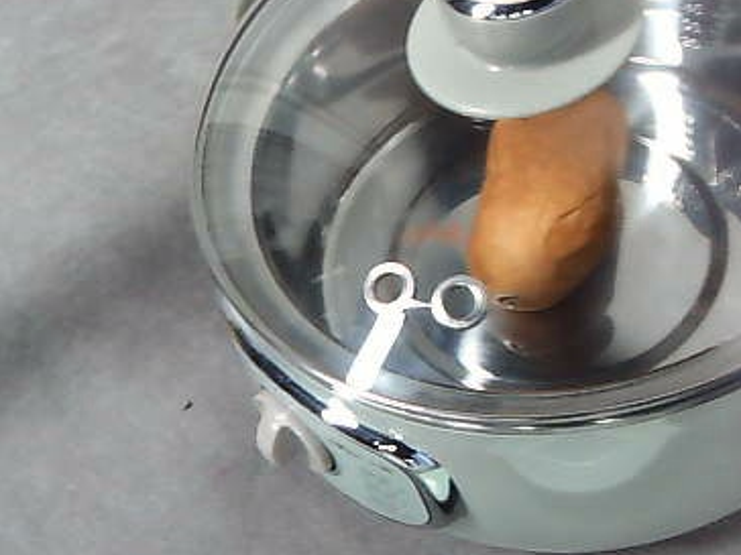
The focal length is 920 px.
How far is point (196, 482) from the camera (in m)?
0.440
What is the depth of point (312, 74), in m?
0.382
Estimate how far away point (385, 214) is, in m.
0.430
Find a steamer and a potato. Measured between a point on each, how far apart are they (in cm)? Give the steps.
Steamer: at (503, 482), depth ≈ 29.2 cm
Potato: at (546, 196), depth ≈ 33.1 cm
Difference across the image ≈ 10.2 cm
Depth difference = 33.1 - 29.2 = 3.9 cm
Total distance = sqrt(difference across the image^2 + depth difference^2) = sqrt(10.2^2 + 3.9^2) = 10.9 cm
